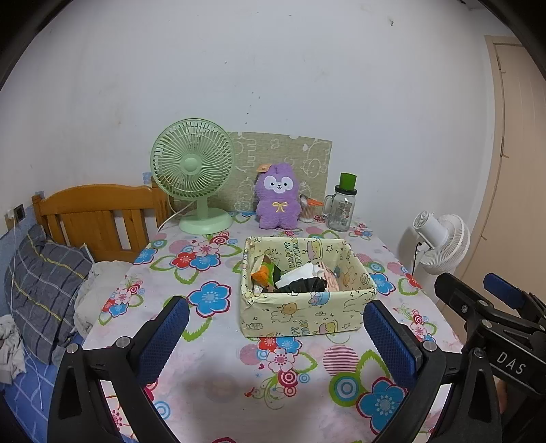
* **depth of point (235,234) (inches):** 23.5
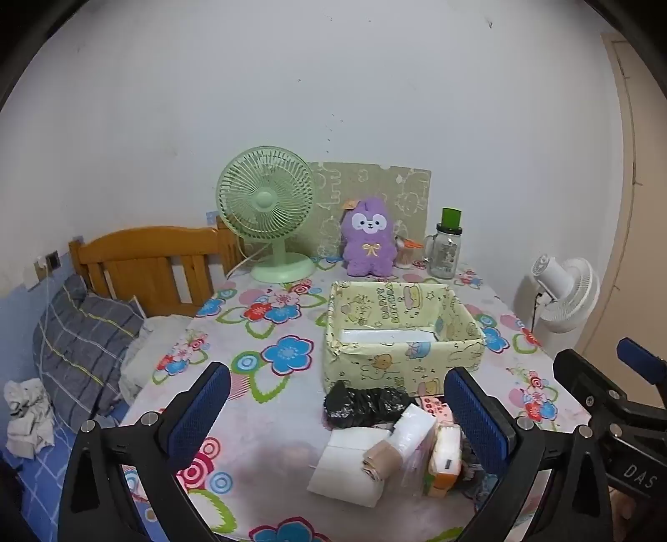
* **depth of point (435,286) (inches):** 15.7
